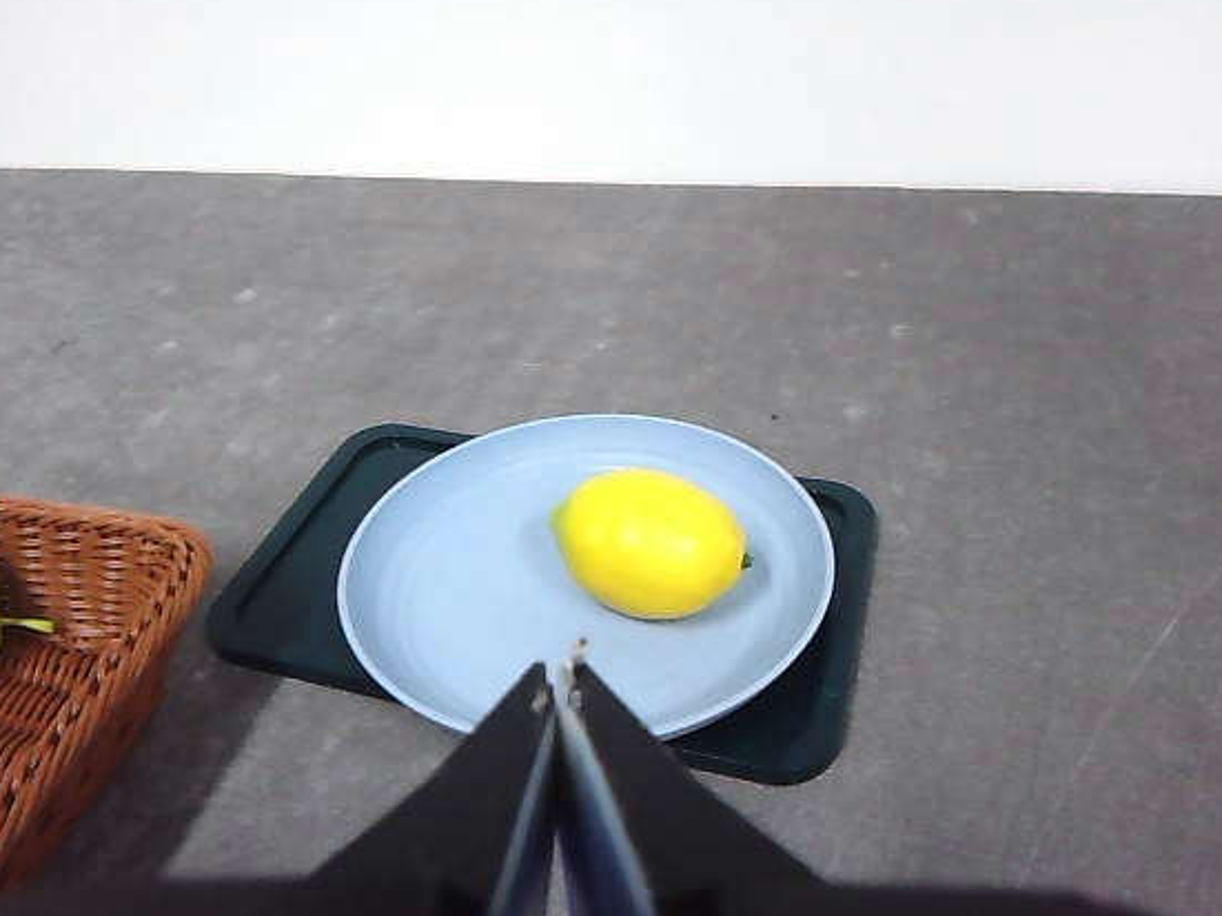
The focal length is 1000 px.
Prompt: The black tray at [271, 622] is the target. Which way does the light blue plate at [460, 593] have to move in the image to reach it, right or left?
Response: Left.

Prompt: Compared with the black tray at [271, 622], which side is the lemon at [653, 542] on in the image, left or right?
Response: Right.

Prompt: Is the lemon too wide for a parallel gripper with a 10 cm stroke?
Response: No.

